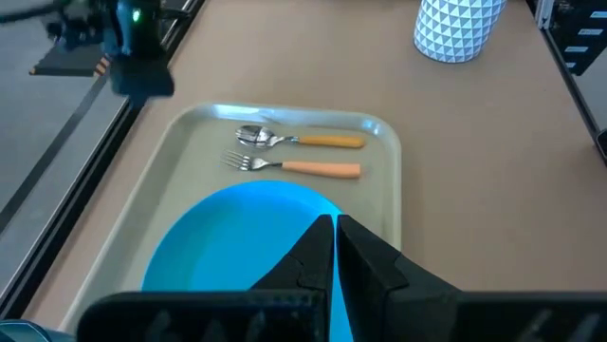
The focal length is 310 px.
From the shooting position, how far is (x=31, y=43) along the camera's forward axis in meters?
2.194

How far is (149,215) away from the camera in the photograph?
412 millimetres

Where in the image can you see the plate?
[237,237]

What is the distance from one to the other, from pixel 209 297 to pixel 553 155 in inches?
21.86

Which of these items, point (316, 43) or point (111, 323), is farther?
point (316, 43)

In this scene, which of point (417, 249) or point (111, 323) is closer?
point (111, 323)

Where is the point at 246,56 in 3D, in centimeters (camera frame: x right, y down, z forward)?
(-11.7, -22.9, 59.7)

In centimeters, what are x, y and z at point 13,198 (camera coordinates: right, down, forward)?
(-148.0, 12.2, 153.8)

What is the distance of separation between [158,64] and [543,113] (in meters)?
0.565

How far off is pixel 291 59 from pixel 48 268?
0.495m

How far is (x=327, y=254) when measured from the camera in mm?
74

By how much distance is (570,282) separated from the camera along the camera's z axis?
34.5 cm

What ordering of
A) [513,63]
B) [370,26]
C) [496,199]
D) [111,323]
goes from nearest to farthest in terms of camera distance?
[111,323]
[496,199]
[513,63]
[370,26]

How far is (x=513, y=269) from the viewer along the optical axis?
0.358 m

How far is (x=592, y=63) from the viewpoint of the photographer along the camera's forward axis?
756mm

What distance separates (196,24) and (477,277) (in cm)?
70.4

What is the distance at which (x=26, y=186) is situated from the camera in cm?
157.1

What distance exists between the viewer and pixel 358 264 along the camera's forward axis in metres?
0.075
